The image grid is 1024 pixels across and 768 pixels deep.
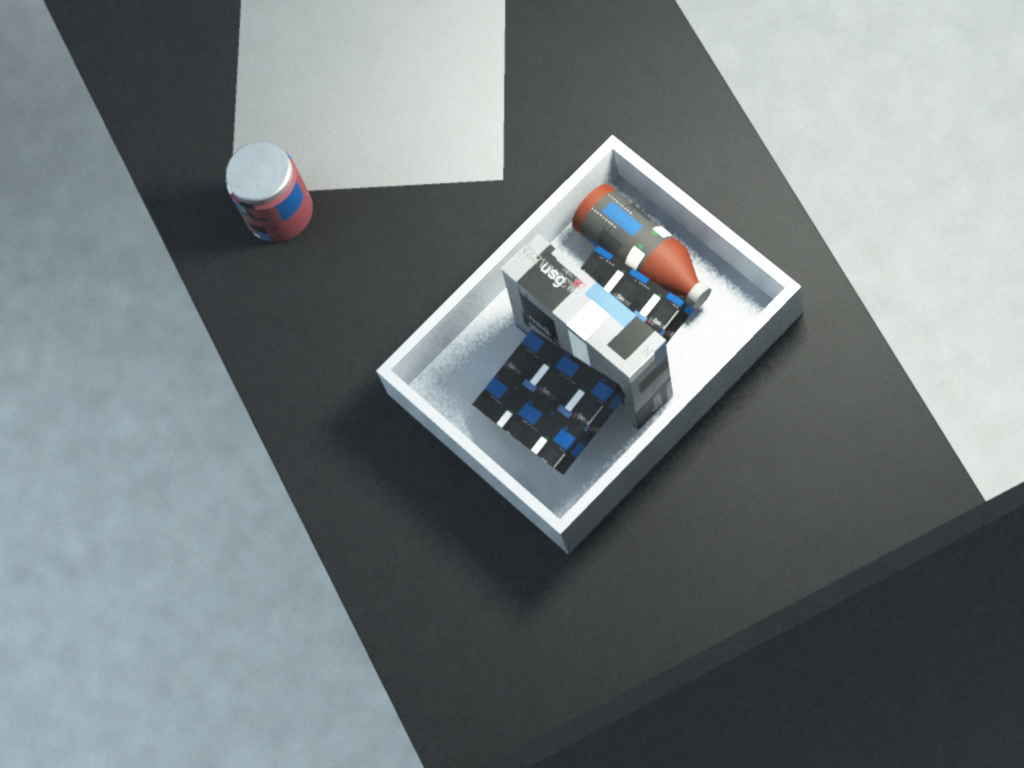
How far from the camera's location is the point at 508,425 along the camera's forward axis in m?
3.061

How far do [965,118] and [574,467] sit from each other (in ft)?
4.557

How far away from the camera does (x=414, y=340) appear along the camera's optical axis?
3092mm

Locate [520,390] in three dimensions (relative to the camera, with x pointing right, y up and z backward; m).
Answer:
(0.010, -0.008, -3.076)

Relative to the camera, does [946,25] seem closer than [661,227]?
No

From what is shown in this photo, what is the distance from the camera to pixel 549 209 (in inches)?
123.19

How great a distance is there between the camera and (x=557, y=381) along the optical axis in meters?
3.051

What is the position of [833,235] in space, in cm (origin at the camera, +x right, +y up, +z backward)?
(50.4, 23.3, -415.7)

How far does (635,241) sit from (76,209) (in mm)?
1535

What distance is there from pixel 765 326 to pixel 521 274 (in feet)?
0.946

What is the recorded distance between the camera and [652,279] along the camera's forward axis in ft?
10.161

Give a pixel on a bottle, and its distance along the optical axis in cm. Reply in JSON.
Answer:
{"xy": [639, 243], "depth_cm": 310.2}

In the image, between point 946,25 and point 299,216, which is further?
point 946,25

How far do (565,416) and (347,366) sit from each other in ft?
1.005

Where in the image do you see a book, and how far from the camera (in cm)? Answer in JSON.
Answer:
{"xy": [565, 386], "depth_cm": 304.0}

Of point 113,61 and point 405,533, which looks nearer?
point 405,533

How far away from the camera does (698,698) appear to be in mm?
2515

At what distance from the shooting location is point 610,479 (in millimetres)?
2993

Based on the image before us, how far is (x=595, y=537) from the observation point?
10.006ft
